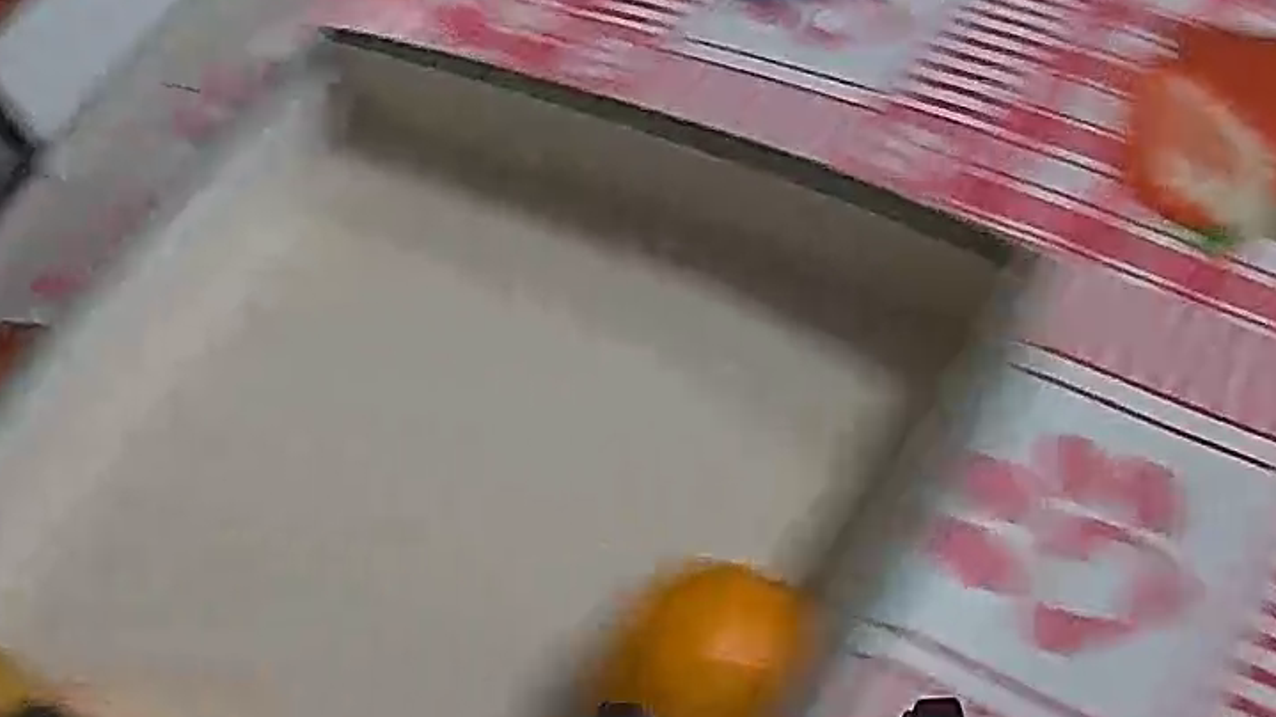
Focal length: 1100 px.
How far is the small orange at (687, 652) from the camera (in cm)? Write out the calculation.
Real size: about 2.6 cm
Edge pixels: (626, 615), (773, 706)
Size in the image = sqrt((773 - 626)^2 + (706 - 615)^2) = 173 px
Distance from the camera = focal length * real size / size in the image = 1100 * 2.6 / 173 = 16.5 cm
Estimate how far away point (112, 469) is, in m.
0.242
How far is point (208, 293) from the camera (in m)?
0.262
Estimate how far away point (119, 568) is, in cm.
22.6
